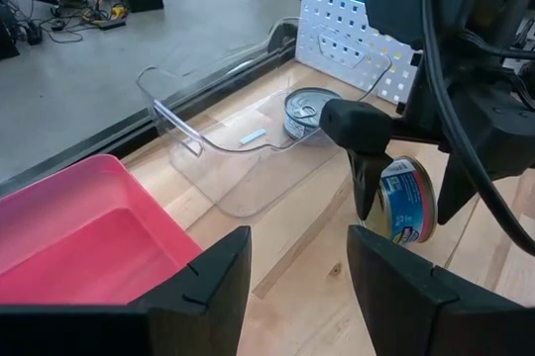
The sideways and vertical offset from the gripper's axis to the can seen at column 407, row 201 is 0.103 m right and 0.052 m down.
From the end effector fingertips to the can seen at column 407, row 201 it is 0.189 m.
